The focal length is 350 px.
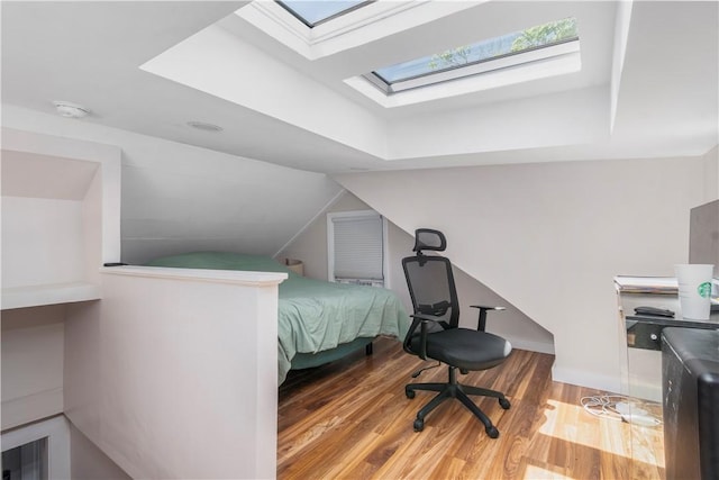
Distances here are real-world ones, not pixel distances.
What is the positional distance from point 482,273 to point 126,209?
314cm

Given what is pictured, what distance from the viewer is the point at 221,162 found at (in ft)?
9.65

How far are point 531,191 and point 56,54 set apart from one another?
3.02 meters

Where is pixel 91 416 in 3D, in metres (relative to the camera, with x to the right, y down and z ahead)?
(-1.78, 1.17, 2.30)

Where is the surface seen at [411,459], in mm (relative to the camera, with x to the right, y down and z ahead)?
(289, 1212, 1919)

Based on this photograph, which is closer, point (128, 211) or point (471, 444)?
point (471, 444)

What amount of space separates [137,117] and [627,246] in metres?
3.40

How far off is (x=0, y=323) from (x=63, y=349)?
1.36ft

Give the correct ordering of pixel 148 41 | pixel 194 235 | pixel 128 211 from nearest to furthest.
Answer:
1. pixel 148 41
2. pixel 128 211
3. pixel 194 235

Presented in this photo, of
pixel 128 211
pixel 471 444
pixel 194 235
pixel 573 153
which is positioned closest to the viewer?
pixel 471 444

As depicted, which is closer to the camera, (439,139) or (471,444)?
(471,444)

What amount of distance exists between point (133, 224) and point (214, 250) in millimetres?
1130

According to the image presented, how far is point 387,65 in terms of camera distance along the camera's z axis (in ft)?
5.91

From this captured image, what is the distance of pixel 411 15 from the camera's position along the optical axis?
148 centimetres

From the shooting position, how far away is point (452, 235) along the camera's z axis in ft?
10.9

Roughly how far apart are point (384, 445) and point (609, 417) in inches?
60.9

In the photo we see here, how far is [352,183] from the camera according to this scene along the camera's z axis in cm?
378

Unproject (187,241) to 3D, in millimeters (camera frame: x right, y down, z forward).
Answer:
(-1866, 12, 3752)

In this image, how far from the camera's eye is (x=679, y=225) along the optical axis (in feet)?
7.91

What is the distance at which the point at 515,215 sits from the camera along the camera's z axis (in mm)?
2977

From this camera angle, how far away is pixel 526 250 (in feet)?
9.83

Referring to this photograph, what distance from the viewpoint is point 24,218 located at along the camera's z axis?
7.52 feet
